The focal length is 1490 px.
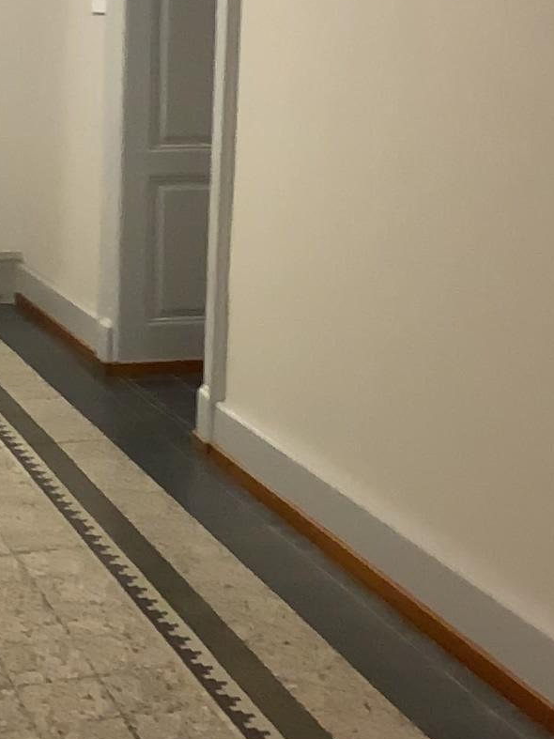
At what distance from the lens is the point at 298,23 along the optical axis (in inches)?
179

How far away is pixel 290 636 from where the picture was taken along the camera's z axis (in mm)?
3804

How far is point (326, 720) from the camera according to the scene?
11.1 ft

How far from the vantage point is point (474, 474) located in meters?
3.76

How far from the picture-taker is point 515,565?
11.8 ft

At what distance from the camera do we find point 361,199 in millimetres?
4230

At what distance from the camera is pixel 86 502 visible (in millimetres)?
4708
